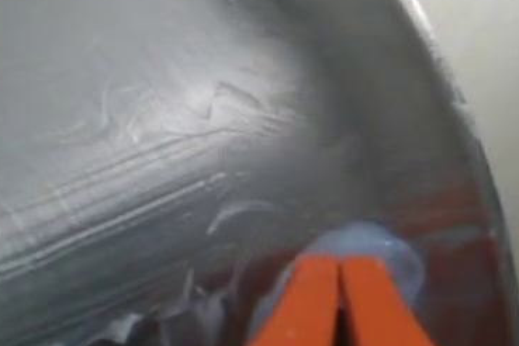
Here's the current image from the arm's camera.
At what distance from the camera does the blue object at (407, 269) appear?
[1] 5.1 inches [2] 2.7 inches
[1] 5.1 inches
